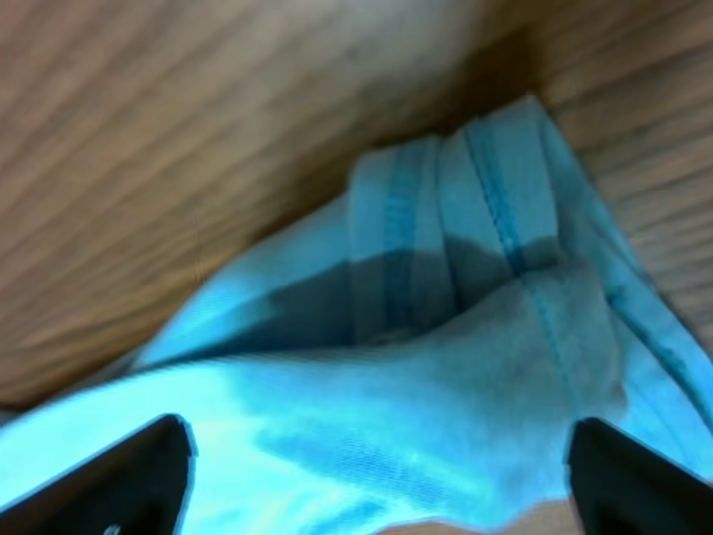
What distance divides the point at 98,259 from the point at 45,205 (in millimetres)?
22

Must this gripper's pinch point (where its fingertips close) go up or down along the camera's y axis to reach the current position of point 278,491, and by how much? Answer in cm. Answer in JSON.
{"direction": "down", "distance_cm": 5.1}

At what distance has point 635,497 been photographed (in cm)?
6.9

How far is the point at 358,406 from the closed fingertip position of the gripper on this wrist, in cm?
2.2

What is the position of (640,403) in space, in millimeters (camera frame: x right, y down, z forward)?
(81, 39, 133)

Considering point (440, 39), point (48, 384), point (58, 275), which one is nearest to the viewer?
point (440, 39)

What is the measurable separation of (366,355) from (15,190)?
0.389 feet

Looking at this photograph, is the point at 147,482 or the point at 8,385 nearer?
the point at 147,482

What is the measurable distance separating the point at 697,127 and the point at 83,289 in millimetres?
182

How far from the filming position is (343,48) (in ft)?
0.348

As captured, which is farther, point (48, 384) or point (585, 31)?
point (48, 384)

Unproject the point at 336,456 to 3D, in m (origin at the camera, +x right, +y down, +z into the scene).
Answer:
(-0.005, 0.051, 0.130)

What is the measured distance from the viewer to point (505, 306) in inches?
4.16

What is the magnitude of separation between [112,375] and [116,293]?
36 mm

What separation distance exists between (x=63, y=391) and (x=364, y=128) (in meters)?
0.172

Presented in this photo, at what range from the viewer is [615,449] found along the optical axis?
0.075 metres

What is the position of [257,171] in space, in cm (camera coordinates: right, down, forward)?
(-2.6, -2.5, 12.8)

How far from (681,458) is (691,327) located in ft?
0.150

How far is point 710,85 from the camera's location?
0.095 m

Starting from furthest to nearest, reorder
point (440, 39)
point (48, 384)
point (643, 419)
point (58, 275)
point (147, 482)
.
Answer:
point (48, 384)
point (58, 275)
point (643, 419)
point (440, 39)
point (147, 482)

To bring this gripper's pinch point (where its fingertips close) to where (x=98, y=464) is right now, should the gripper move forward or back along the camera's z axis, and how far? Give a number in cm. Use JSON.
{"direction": "back", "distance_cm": 2.3}

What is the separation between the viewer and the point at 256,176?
0.422ft

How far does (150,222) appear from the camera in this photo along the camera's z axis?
144 mm

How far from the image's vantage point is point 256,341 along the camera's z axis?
0.135 metres

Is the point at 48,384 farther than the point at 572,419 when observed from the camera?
Yes

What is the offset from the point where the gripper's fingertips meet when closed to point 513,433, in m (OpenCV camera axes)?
(0.033, 0.005, 0.018)

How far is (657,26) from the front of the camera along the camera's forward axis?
0.300 feet
